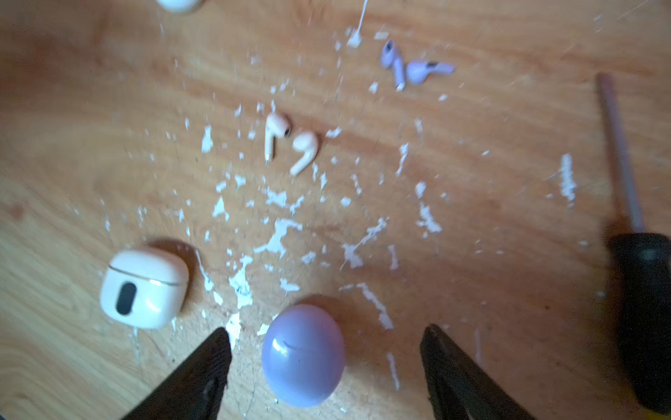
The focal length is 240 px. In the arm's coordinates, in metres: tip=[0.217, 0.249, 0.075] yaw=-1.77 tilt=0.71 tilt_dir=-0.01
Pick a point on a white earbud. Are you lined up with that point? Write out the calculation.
White earbud: pixel (306, 142)
Spot straight below the gripper: (340, 307)
Error right in the image: about -0.021 m
Error up in the image: about 0.104 m
Image right, in the arm's axes = (cos(yaw), sin(yaw)) = (cos(-1.77), sin(-1.77)) = (-0.198, -0.980)
Image up, in the arm's axes = (-sin(yaw), cos(yaw)) = (0.980, -0.198)
Move = error right * image right + error up * image up = -0.021 * (-0.198, -0.980) + 0.104 * (0.980, -0.198) = (0.106, 0.000) m
Target = tip + move = (0.217, 0.249) + (0.106, 0.000) = (0.323, 0.249) m
Length of the move = sqrt(0.106^2 + 0.000^2) = 0.106 m
Lined up (within 0.02 m)? 0.106 >= 0.02, so no
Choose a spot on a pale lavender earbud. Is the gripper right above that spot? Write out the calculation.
Pale lavender earbud: pixel (420, 69)
Spot straight below the gripper: (340, 307)
Error right in the image: about 0.061 m
Error up in the image: about 0.151 m
Image right, in the arm's axes = (cos(yaw), sin(yaw)) = (cos(-1.77), sin(-1.77)) = (-0.198, -0.980)
Image up, in the arm's axes = (-sin(yaw), cos(yaw)) = (0.980, -0.198)
Move = error right * image right + error up * image up = 0.061 * (-0.198, -0.980) + 0.151 * (0.980, -0.198) = (0.136, -0.090) m
Target = tip + move = (0.217, 0.249) + (0.136, -0.090) = (0.353, 0.159) m
Length of the move = sqrt(0.136^2 + (-0.090)^2) = 0.163 m
Lined up (within 0.02 m)? 0.163 >= 0.02, so no
